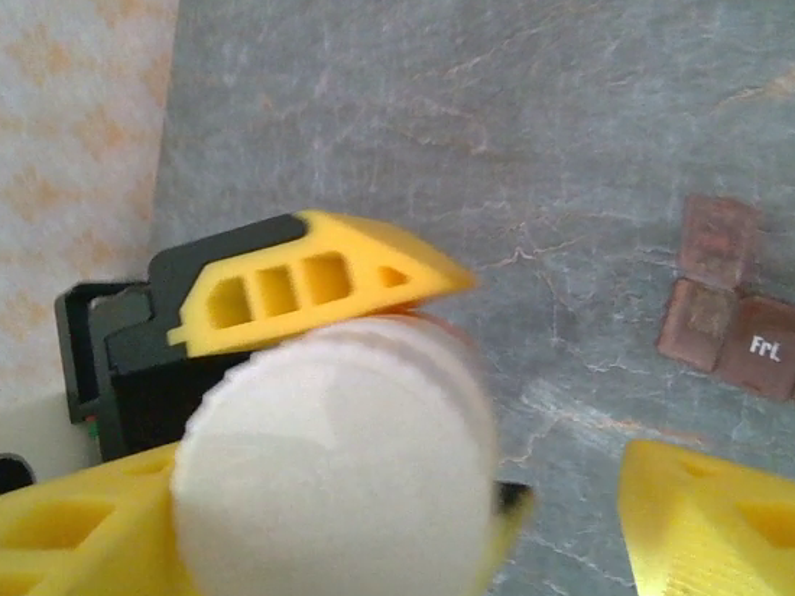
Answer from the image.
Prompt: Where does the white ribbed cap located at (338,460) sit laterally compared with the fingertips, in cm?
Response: 1.0 centimeters left.

